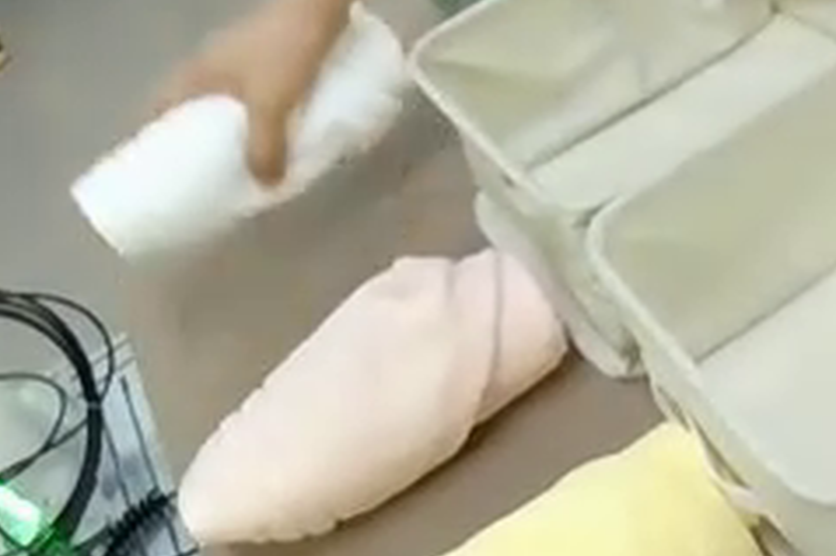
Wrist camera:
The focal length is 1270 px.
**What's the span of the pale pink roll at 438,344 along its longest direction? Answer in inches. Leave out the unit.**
9.3

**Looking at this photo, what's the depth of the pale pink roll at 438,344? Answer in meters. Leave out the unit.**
0.701

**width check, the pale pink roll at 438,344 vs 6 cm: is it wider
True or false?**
True.

